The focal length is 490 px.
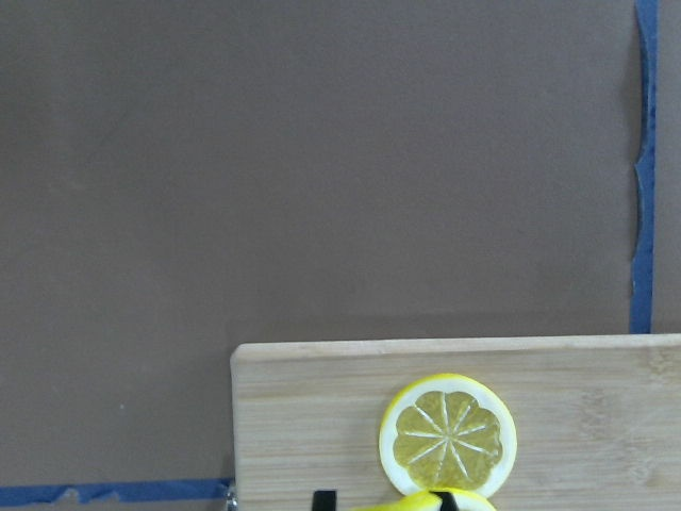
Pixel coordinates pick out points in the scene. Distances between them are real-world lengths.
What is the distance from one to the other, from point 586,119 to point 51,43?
23.7cm

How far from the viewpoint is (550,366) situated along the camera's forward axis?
0.694ft

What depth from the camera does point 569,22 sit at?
21.4 centimetres

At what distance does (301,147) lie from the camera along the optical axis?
21.9cm

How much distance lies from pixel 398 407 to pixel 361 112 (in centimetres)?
12.9

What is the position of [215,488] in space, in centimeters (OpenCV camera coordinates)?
(-5.9, 11.0, 23.1)

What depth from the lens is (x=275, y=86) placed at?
21.6 cm

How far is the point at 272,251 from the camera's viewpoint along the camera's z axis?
0.223 metres

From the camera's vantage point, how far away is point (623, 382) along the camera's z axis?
21.2 centimetres

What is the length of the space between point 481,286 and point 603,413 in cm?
7.5

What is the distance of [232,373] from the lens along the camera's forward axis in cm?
21.2

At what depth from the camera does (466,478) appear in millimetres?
208

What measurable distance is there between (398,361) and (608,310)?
101 millimetres

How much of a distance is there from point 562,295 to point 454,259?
52 millimetres

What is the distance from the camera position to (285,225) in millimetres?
222

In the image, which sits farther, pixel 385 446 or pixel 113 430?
pixel 113 430

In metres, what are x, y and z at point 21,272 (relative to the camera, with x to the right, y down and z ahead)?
(-0.145, 0.008, 0.222)

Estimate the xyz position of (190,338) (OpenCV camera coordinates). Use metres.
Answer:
(-0.069, 0.039, 0.226)

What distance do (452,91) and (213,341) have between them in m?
0.156
